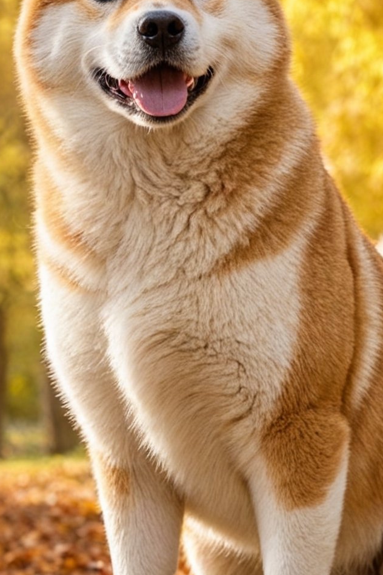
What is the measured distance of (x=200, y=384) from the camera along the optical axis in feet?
8.11

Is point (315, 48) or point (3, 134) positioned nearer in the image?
point (315, 48)

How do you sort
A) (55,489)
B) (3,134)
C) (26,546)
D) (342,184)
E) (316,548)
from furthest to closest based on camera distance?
(3,134)
(342,184)
(55,489)
(26,546)
(316,548)

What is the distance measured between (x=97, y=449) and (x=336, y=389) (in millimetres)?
694

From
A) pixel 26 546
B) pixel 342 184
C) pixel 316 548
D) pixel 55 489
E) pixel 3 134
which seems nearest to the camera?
pixel 316 548

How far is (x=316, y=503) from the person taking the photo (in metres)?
2.47

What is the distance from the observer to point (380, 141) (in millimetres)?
10173

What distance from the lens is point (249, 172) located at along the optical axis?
2604 mm

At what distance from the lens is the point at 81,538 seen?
6.16 m

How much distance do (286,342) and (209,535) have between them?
2.71 feet

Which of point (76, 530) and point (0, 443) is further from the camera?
point (0, 443)

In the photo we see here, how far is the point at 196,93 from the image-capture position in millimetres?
2594

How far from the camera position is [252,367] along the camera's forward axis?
8.02 ft

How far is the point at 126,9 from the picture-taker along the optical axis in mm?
2606

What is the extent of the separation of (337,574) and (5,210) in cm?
1147

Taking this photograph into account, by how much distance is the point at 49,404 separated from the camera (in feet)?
56.8

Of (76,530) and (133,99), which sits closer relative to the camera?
(133,99)

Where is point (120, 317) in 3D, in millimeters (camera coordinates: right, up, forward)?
(-177, -75, 2493)

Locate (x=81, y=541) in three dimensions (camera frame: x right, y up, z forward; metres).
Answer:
(-0.66, -1.52, 6.01)

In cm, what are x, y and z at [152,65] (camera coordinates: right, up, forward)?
(-10, 57, 253)

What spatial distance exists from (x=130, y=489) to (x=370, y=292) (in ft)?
2.91

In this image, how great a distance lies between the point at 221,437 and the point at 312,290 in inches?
17.4

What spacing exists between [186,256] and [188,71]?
1.59 ft
